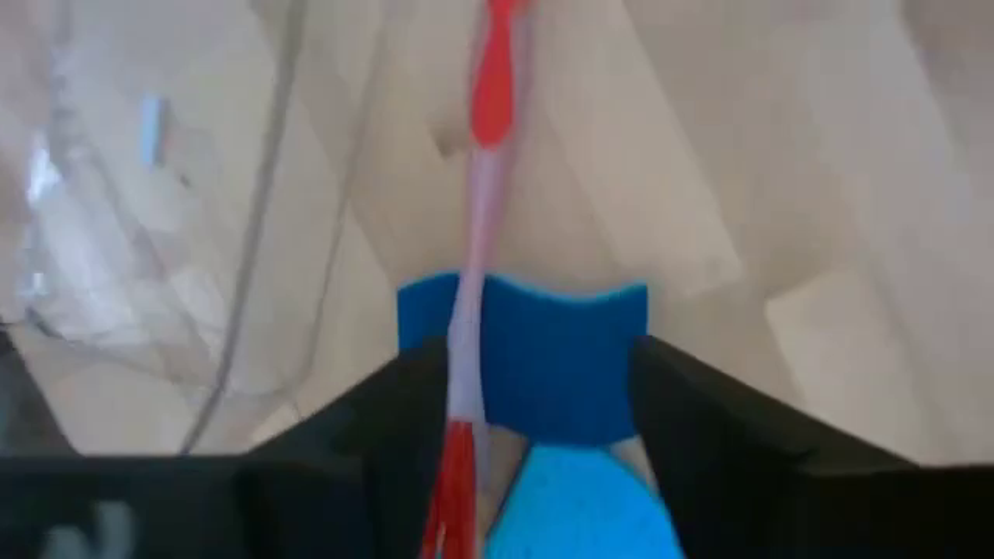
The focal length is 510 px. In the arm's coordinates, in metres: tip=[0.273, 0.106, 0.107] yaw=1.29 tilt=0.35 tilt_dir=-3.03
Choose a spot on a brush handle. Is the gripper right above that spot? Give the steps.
Brush handle: at (463, 387)
Going straight down, the gripper lands at: (553, 315)
Offset right in the picture ≈ -0.036 m
Offset up in the picture ≈ -0.030 m
Picture right, in the arm's axes = (cos(yaw), sin(yaw)) = (cos(1.29), sin(1.29)) = (0.277, 0.961)
Picture up, in the arm's axes = (-sin(yaw), cos(yaw)) = (-0.961, 0.277)
Move = offset right × picture right + offset up × picture up = -0.036 × (0.277, 0.961) + (-0.030) × (-0.961, 0.277) = (0.019, -0.043) m
Goal = tip + move = (0.273, 0.106) + (0.019, -0.043) = (0.292, 0.063) m
Length of the move = √(0.019² + (-0.043)²) = 0.047 m
Lined up (within 0.02 m)? 0.047 ≥ 0.02, so no
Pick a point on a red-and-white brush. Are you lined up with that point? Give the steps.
Red-and-white brush: at (472, 311)
Going straight down, the gripper lands at: (553, 315)
Offset right in the picture ≈ -0.033 m
Offset up in the picture ≈ 0.001 m
Picture right, in the arm's axes = (cos(yaw), sin(yaw)) = (cos(1.29), sin(1.29)) = (0.277, 0.961)
Picture up, in the arm's axes = (-sin(yaw), cos(yaw)) = (-0.961, 0.277)
Move = offset right × picture right + offset up × picture up = -0.033 × (0.277, 0.961) + 0.001 × (-0.961, 0.277) = (-0.010, -0.031) m
Goal = tip + move = (0.273, 0.106) + (-0.010, -0.031) = (0.263, 0.075) m
Length of the move = √((-0.010)² + (-0.031)²) = 0.033 m
Lined up (within 0.02 m)? 0.033 ≥ 0.02, so no
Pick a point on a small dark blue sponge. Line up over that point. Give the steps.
Small dark blue sponge: at (553, 365)
Going straight down, the gripper lands at: (553, 315)
Offset right in the picture ≈ 0.000 m
Offset up in the picture ≈ -0.021 m
Picture right, in the arm's axes = (cos(yaw), sin(yaw)) = (cos(1.29), sin(1.29)) = (0.277, 0.961)
Picture up, in the arm's axes = (-sin(yaw), cos(yaw)) = (-0.961, 0.277)
Move = offset right × picture right + offset up × picture up = 0.000 × (0.277, 0.961) + (-0.021) × (-0.961, 0.277) = (0.020, -0.006) m
Goal = tip + move = (0.273, 0.106) + (0.020, -0.006) = (0.293, 0.100) m
Length of the move = √(0.020² + (-0.006)²) = 0.021 m
Already lined up (within 0.02 m)? 0.021 ≥ 0.02, so no
